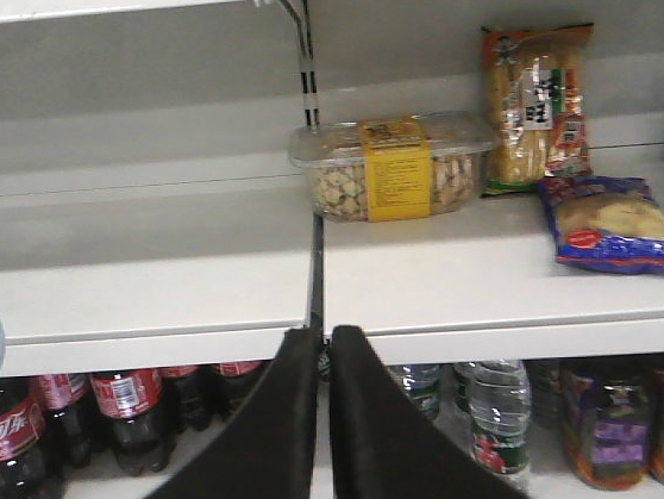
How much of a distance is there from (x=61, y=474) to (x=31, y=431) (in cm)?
9.0

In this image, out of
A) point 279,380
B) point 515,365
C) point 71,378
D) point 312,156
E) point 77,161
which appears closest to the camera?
point 279,380

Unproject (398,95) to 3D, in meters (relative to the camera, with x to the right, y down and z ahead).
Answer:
(0.086, -0.200, 0.761)

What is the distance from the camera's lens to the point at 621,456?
0.654m

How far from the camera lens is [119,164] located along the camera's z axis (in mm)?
813

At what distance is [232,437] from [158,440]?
0.713 m

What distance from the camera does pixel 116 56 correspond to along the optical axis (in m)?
0.748

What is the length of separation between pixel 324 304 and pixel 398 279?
0.077 meters

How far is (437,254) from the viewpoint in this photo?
1.983ft

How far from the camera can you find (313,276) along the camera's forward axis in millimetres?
605

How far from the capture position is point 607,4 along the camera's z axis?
705 millimetres

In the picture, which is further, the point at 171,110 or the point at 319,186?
the point at 171,110

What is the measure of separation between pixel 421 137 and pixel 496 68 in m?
0.137

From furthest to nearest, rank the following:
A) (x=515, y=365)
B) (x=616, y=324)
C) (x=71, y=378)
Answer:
(x=71, y=378)
(x=515, y=365)
(x=616, y=324)

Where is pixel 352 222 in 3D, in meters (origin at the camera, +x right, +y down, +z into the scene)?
(0.025, -0.032, 0.694)

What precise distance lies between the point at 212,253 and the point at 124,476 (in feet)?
1.055

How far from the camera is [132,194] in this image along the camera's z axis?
2.724ft

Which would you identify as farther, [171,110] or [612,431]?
[171,110]

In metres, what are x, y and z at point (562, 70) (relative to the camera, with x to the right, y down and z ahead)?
(0.267, -0.208, 0.688)

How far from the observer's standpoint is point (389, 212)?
67.5 cm

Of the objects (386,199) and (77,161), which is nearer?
(386,199)

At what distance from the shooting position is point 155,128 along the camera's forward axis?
78.8 cm

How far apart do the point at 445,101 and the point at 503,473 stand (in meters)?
0.446
